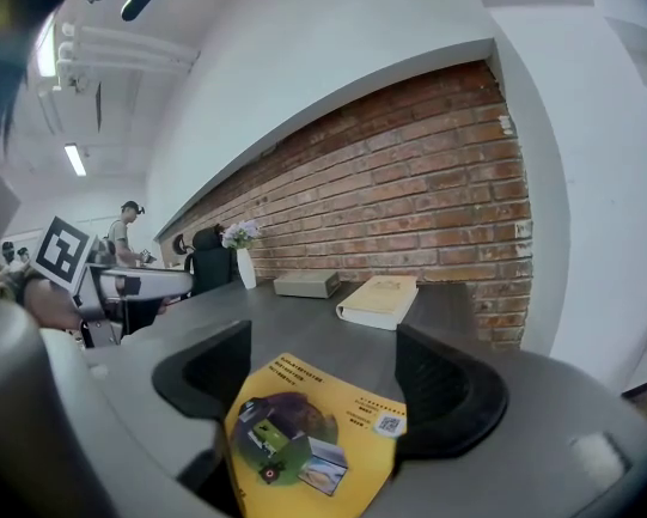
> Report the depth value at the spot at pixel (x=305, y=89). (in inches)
18.3 in
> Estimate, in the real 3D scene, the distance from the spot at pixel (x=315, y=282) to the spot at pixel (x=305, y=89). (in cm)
68.8 cm
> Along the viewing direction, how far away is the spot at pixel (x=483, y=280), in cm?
46.6 cm
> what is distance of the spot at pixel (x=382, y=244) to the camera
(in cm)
62.9 cm
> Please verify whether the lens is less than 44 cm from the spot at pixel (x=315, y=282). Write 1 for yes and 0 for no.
0
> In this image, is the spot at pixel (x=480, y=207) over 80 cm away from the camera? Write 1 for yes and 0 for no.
0
